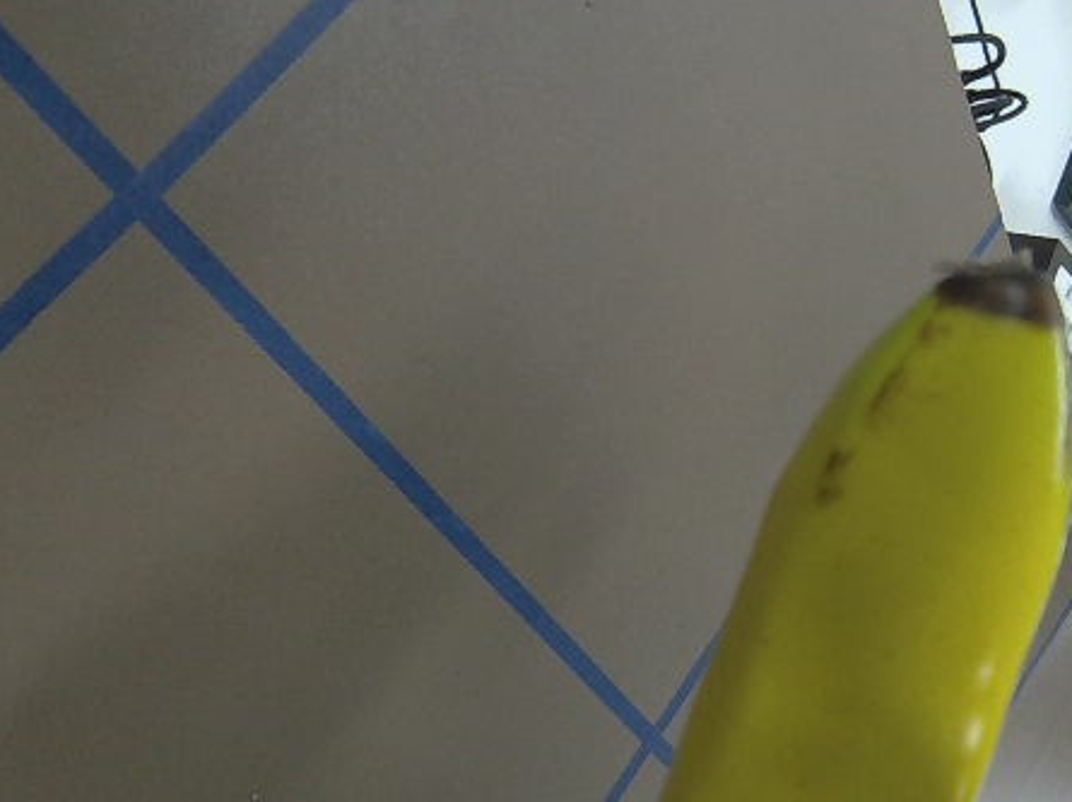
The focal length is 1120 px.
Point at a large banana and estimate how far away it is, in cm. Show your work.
Position in the image: (841, 730)
Edge pixels: (750, 564), (1020, 666)
Apparent size = sqrt((1020 - 750)**2 + (666 - 564)**2) = 289 px
Actual size ~ 3.4 cm
Depth = focal length * actual size / apparent size = 1120 * 3.4 / 289 = 13.2 cm
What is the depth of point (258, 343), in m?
0.38
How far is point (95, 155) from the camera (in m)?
0.33
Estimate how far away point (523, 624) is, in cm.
49.9
